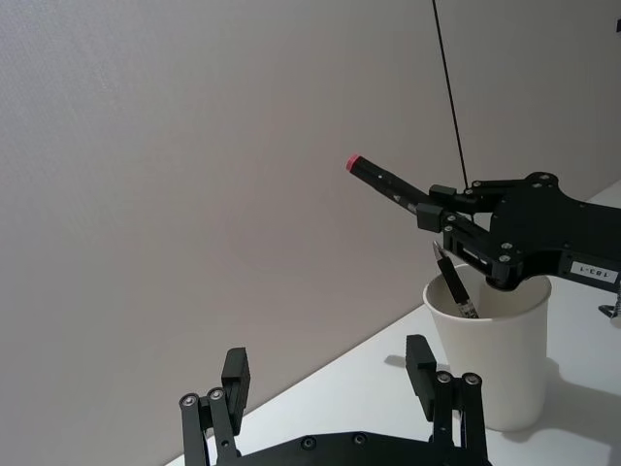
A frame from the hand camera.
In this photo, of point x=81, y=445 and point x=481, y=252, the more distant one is point x=81, y=445.
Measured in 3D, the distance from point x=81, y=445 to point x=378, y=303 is 32.8 centimetres.
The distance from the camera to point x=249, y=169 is 37.0 centimetres.
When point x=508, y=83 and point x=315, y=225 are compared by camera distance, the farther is point x=508, y=83.
